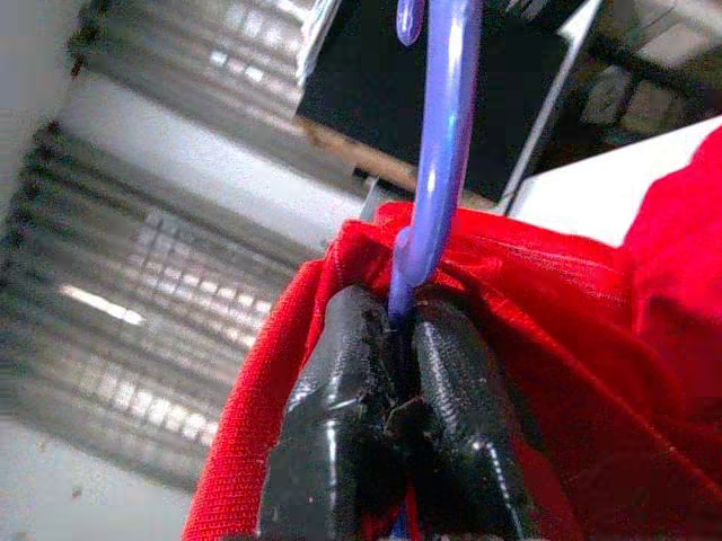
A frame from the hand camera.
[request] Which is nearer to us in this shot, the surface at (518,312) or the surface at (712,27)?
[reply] the surface at (518,312)
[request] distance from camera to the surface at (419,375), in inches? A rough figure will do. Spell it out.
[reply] three inches
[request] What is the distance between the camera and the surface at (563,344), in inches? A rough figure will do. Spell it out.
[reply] four inches
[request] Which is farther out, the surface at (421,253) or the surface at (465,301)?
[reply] the surface at (465,301)
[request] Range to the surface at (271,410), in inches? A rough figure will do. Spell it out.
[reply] four inches
